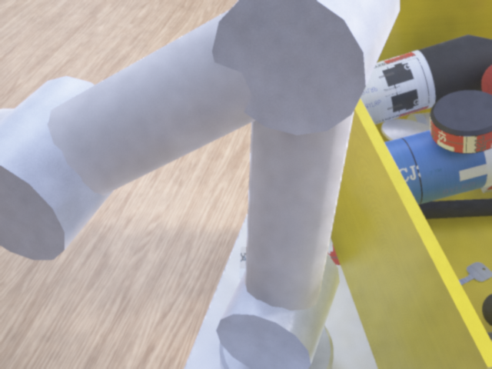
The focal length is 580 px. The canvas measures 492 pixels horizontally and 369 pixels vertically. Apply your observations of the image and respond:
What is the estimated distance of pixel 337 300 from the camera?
723 millimetres

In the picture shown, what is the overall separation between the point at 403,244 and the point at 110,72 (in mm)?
2080

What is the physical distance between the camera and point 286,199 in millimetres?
435

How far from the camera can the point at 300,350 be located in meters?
0.531

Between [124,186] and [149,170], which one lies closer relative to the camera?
[149,170]

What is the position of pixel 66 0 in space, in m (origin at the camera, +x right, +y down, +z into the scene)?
(-0.894, -0.917, 2.912)

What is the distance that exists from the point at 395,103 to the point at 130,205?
3.877 ft

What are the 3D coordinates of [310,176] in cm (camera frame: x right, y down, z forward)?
(4.6, -0.6, 41.8)

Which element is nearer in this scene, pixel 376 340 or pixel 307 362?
pixel 307 362

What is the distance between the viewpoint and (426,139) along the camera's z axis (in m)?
0.720

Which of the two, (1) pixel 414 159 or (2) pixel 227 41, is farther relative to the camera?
(1) pixel 414 159

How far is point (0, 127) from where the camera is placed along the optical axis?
403mm

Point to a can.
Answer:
(463, 121)

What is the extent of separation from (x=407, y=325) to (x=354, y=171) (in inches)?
7.38

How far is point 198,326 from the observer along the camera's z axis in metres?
1.534

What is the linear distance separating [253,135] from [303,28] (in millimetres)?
119

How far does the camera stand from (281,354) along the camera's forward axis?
1.793 ft

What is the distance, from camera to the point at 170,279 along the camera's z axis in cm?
164.6
